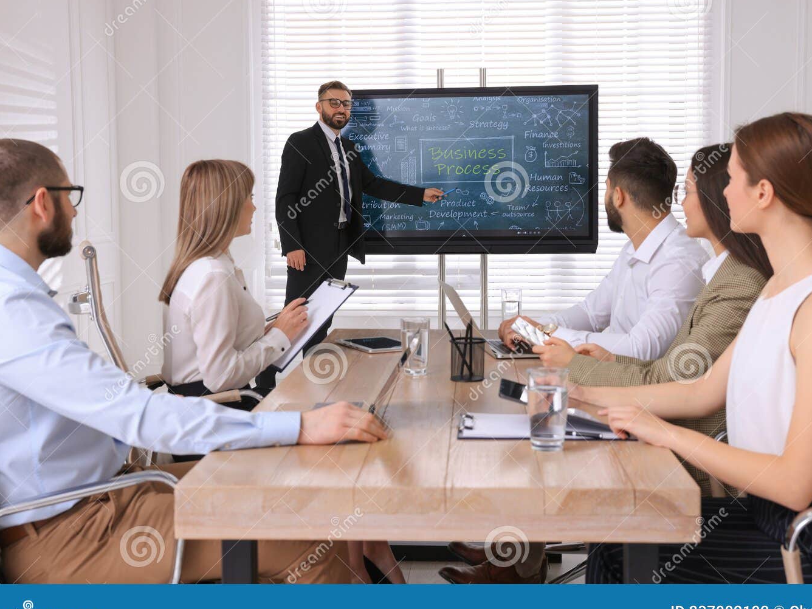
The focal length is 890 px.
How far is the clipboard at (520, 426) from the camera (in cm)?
163.0
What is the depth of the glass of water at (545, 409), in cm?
153.1
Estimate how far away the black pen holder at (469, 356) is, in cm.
214.8
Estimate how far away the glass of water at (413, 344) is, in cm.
220.3
